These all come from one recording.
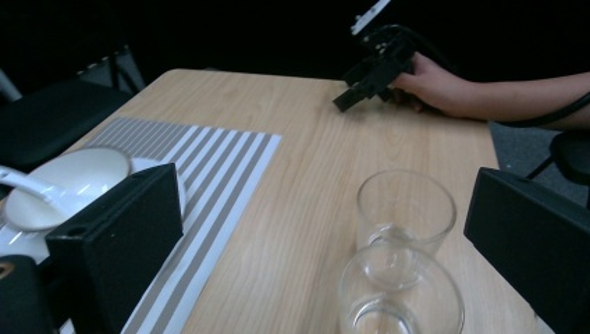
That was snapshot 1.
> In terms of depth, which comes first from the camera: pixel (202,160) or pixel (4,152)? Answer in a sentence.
Pixel (202,160) sits closer.
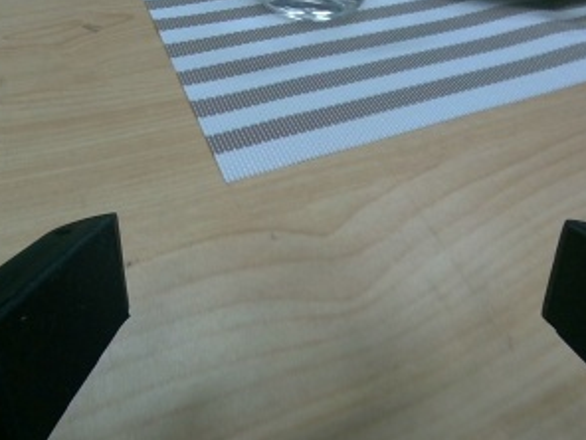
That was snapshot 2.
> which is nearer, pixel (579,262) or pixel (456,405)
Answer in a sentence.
Pixel (579,262) is in front.
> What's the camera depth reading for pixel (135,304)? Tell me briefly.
Roughly 13.4 centimetres.
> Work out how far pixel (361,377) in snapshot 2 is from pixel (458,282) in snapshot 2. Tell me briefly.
About 4.8 centimetres, straight-line.
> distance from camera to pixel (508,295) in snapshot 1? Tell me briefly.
About 25.8 centimetres.
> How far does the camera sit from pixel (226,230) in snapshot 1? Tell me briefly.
Close to 33.1 centimetres.
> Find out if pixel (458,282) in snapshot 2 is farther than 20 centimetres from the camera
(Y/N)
N.
